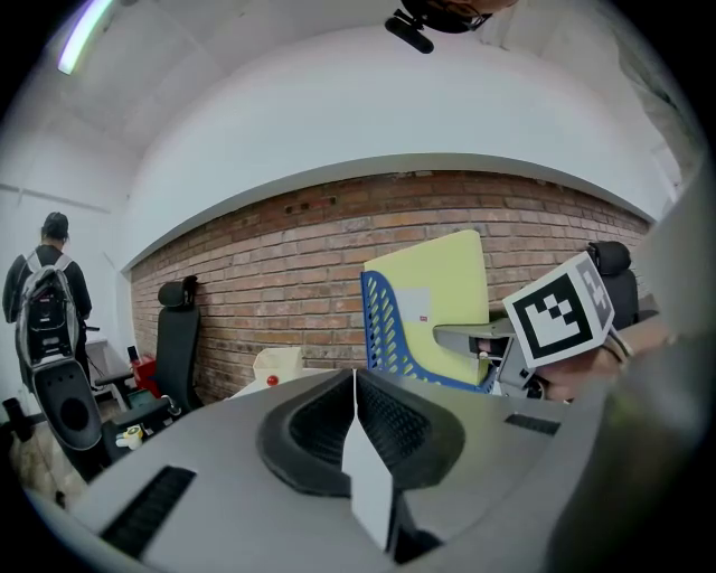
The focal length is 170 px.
pixel (313, 250) camera distance (m) = 0.62
wall visible = Yes
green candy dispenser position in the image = Not in this picture
measured depth of pixel (379, 203) (m) = 0.58
